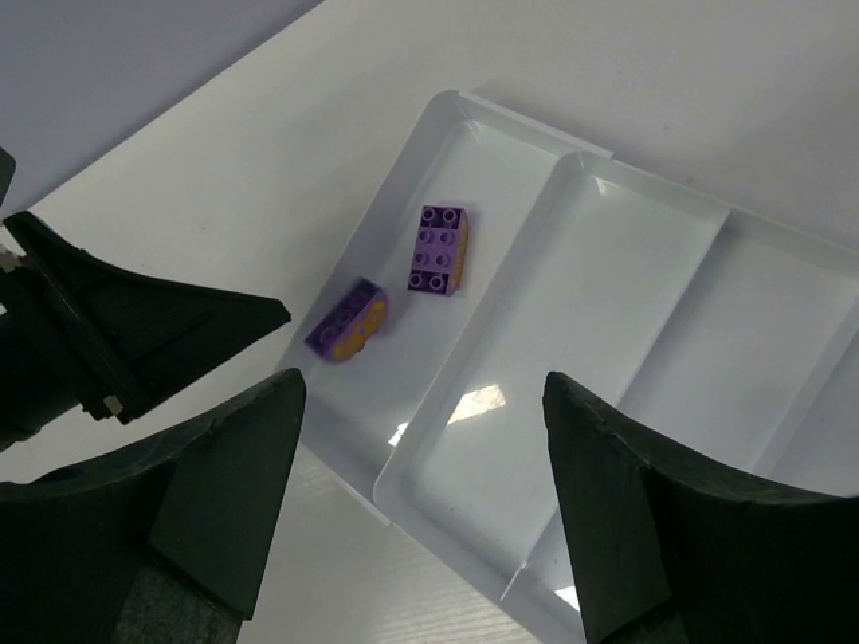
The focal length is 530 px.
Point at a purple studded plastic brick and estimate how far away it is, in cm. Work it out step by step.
Position in the image: (443, 234)
Edge pixels: (432, 291), (448, 207)
Size in pixels = √((448 - 432)² + (291 - 207)²) = 86 px
Actual size ≈ 6.0 cm
Distance = focal length × actual size / size in pixels = 530 × 6.0 / 86 = 37.0 cm
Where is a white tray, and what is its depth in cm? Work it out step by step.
Position in the image: (708, 318)
Edge pixels: (455, 568), (678, 186)
Size in pixels = √((678 - 455)² + (568 - 186)²) = 442 px
Actual size ≈ 26.6 cm
Distance = focal length × actual size / size in pixels = 530 × 26.6 / 442 = 31.9 cm
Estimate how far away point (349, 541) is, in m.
0.38
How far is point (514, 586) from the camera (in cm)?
31.2
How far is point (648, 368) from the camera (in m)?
0.32
